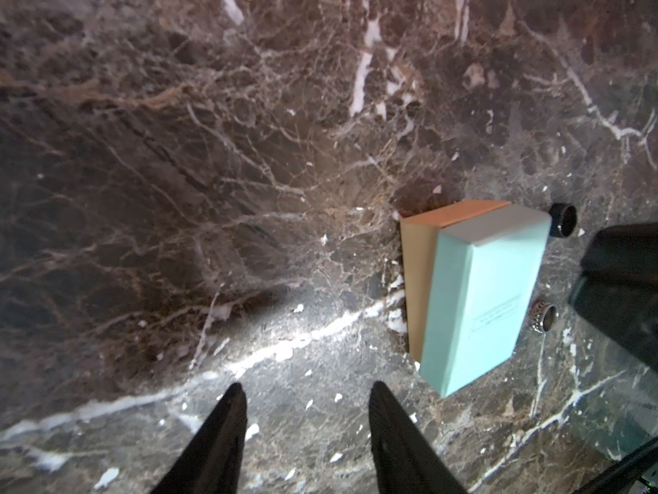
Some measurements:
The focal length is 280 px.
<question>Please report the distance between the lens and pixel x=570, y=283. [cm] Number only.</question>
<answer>24.0</answer>
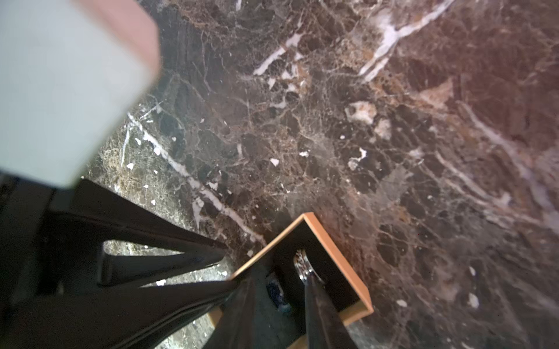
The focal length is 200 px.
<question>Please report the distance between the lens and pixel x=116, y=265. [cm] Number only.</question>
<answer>11.0</answer>
